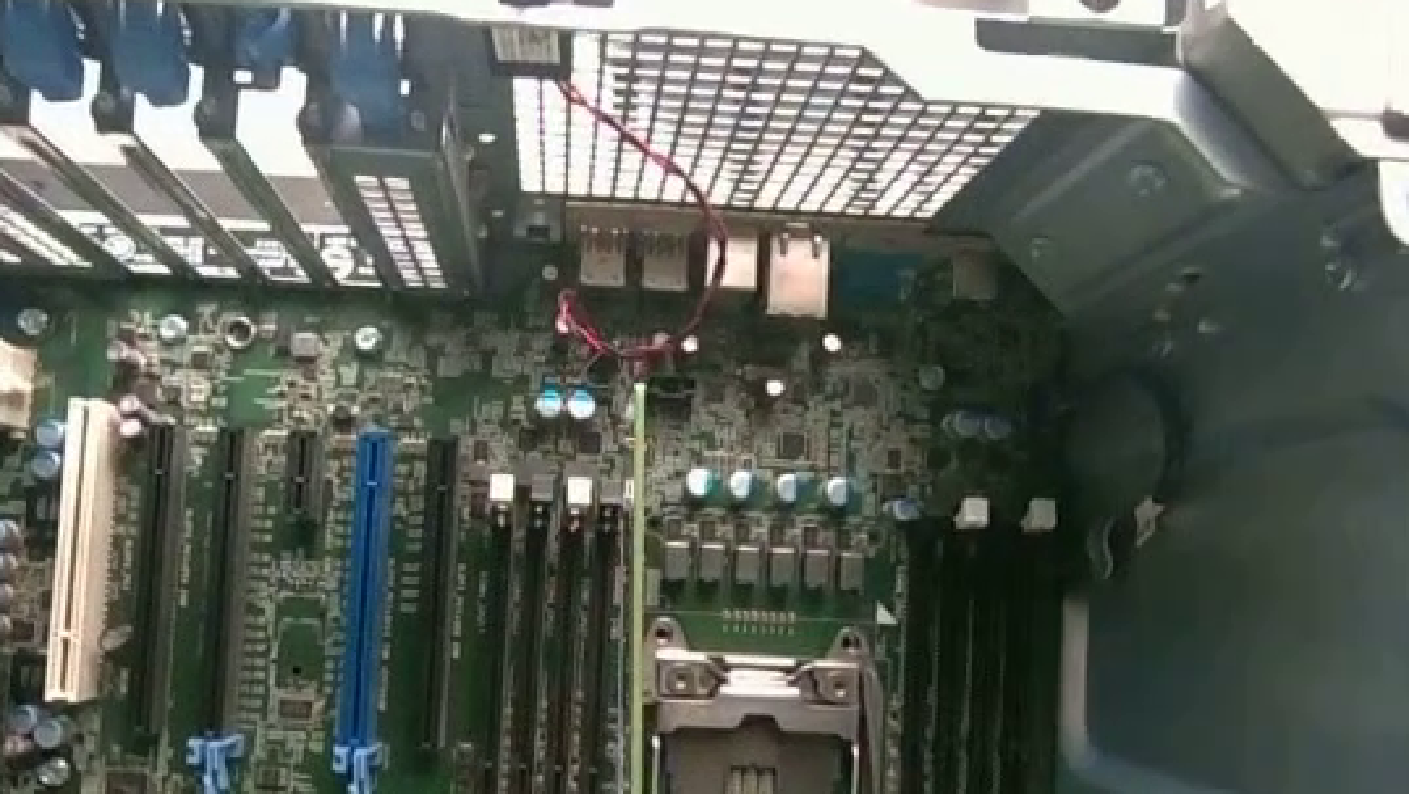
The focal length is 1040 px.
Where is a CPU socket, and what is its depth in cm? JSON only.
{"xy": [763, 740], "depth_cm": 30.3}
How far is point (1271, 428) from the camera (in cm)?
22.6
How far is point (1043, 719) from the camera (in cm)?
31.0
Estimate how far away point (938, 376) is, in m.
0.315
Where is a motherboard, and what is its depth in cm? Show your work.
Pixel: (425, 619)
Opposite edges: (11, 712), (1003, 682)
Apparent span = sqrt((1003 - 11)^2 + (712 - 682)^2) = 992 px
Actual span: about 29.1 cm
Distance from the camera = focal length * actual span / apparent span = 1040 * 29.1 / 992 = 30.5 cm
